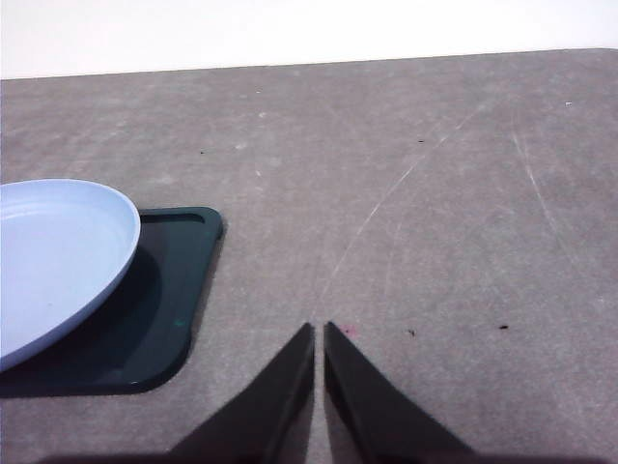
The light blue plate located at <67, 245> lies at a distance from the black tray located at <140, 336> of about 4 inches.
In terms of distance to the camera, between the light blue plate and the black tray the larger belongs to the light blue plate.
